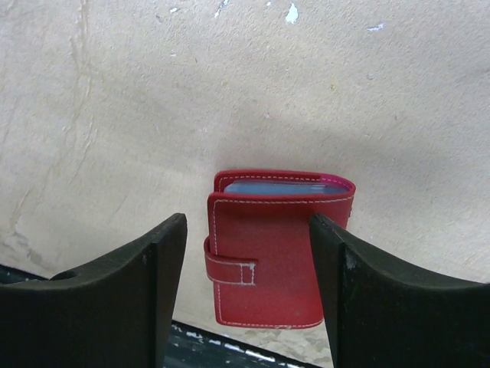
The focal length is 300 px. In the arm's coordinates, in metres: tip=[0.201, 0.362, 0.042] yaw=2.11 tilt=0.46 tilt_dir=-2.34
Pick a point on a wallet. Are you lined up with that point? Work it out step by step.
Wallet: pixel (257, 249)
Where the gripper would land: (248, 217)
Error right in the picture ≈ 0.005 m
Error up in the picture ≈ -0.021 m
Picture right, in the arm's axes = (cos(yaw), sin(yaw)) = (cos(2.11), sin(2.11)) = (-0.513, 0.858)
Picture up, in the arm's axes = (-sin(yaw), cos(yaw)) = (-0.858, -0.513)
Move = error right · picture right + error up · picture up = 0.005 · (-0.513, 0.858) + (-0.021) · (-0.858, -0.513) = (0.015, 0.015) m
New position = tip + move = (0.201, 0.362) + (0.015, 0.015) = (0.216, 0.377) m
Length of the move = √(0.015² + 0.015²) = 0.021 m
Lined up (within 0.02 m)? 0.021 ≥ 0.02, so no
